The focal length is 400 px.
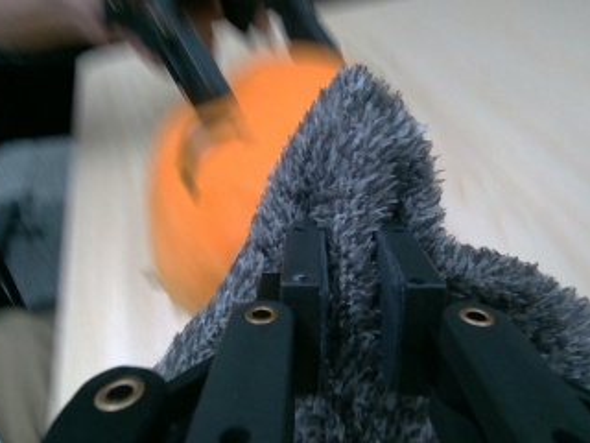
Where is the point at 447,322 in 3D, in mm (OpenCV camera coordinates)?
(25, 17, 66)

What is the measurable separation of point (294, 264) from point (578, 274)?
0.621 feet

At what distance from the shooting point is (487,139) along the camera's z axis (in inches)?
11.01

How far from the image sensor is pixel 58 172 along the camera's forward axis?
146.0cm

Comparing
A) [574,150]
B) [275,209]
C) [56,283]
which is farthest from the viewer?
[56,283]

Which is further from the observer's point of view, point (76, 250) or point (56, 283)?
point (56, 283)

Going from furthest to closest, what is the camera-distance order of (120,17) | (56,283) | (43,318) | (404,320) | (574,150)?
(56,283)
(43,318)
(574,150)
(120,17)
(404,320)

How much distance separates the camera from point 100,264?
23.5 centimetres

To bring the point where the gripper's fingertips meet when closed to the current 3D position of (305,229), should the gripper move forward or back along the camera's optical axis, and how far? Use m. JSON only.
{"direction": "back", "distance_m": 0.019}

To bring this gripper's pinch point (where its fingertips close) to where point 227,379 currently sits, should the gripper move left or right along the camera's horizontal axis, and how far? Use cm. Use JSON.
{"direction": "left", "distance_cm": 2.1}

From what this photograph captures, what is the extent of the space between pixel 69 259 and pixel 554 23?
0.484 metres

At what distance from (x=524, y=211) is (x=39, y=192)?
1.544 meters

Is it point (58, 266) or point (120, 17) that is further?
point (58, 266)

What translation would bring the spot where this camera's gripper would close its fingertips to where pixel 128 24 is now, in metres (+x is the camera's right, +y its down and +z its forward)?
(-0.082, -0.091, 0.058)

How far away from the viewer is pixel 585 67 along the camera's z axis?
0.335m

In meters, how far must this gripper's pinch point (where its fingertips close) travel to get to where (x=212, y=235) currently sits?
0.038

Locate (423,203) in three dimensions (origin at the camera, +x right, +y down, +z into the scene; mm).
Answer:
(32, -4, 98)

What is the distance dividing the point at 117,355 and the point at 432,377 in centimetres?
16.8

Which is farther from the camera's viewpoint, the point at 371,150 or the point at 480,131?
the point at 480,131

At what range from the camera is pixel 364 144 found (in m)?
0.088

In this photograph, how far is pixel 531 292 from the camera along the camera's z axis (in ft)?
0.291

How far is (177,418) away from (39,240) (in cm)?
139.8

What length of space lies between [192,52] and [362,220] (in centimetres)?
11.1

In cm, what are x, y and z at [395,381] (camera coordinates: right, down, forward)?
(1.9, 3.0, 7.6)

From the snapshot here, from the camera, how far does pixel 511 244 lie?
21.5cm

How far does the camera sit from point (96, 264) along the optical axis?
0.770 feet

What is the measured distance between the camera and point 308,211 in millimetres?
97
